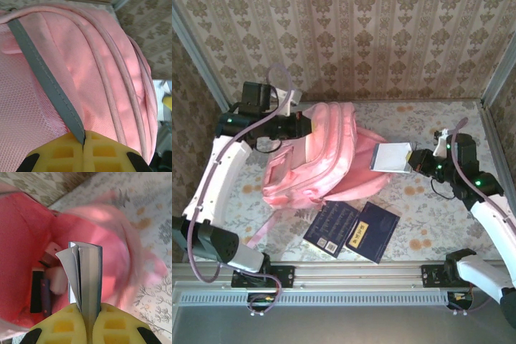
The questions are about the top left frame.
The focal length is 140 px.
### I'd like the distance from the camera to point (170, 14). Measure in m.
0.655 meters.

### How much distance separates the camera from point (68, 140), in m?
0.075 meters.

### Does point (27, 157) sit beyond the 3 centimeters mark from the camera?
Yes.

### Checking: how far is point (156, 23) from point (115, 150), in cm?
80.0 centimeters.

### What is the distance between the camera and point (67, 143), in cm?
7.2 centimeters.

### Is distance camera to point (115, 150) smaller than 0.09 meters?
Yes.

